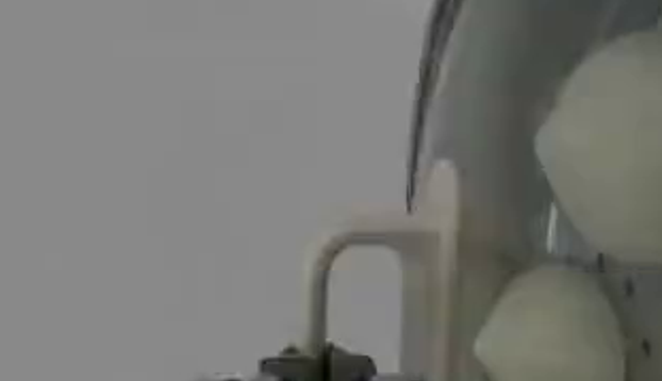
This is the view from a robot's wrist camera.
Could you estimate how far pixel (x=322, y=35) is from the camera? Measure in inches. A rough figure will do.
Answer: Approximately 20 in.
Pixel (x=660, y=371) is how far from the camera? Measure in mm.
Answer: Approximately 266 mm.
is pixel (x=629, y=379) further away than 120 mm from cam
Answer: yep
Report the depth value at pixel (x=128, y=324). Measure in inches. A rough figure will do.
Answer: Depth: 21 in.
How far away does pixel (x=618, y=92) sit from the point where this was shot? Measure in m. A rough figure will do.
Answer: Roughly 0.23 m.
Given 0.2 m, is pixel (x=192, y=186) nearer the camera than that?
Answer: nope
